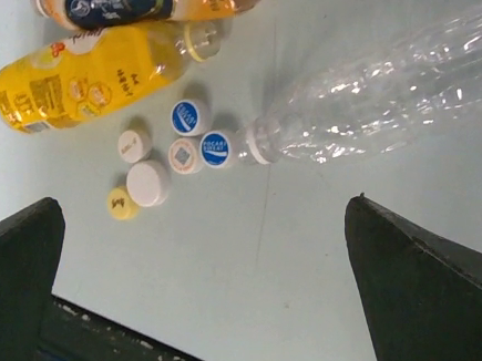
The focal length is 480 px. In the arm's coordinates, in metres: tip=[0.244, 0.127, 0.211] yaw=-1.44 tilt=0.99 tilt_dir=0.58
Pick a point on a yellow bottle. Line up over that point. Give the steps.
Yellow bottle: at (101, 69)
Spot straight below the gripper: (375, 162)
Error right in the picture ≈ -0.202 m
Error up in the picture ≈ 0.072 m
Picture right, in the arm's axes = (cos(yaw), sin(yaw)) = (cos(-1.44), sin(-1.44)) = (0.130, -0.991)
Picture up, in the arm's axes = (-sin(yaw), cos(yaw)) = (0.991, 0.130)
Move = error right * picture right + error up * picture up = -0.202 * (0.130, -0.991) + 0.072 * (0.991, 0.130) = (0.045, 0.210) m
New position = tip + move = (0.244, 0.127) + (0.045, 0.210) = (0.289, 0.337) m
Distance to move = sqrt(0.045^2 + 0.210^2) = 0.215 m
Lined up before moving (within 0.02 m)? 0.215 >= 0.02, so no
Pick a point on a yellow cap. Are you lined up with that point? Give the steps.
Yellow cap: at (123, 209)
Spot straight below the gripper: (375, 162)
Error right in the picture ≈ -0.214 m
Error up in the picture ≈ -0.048 m
Picture right, in the arm's axes = (cos(yaw), sin(yaw)) = (cos(-1.44), sin(-1.44)) = (0.130, -0.991)
Picture up, in the arm's axes = (-sin(yaw), cos(yaw)) = (0.991, 0.130)
Move = error right * picture right + error up * picture up = -0.214 * (0.130, -0.991) + (-0.048) * (0.991, 0.130) = (-0.075, 0.206) m
New position = tip + move = (0.244, 0.127) + (-0.075, 0.206) = (0.169, 0.333) m
Distance to move = sqrt((-0.075)^2 + 0.206^2) = 0.219 m
Lined up (within 0.02 m)? 0.219 >= 0.02, so no
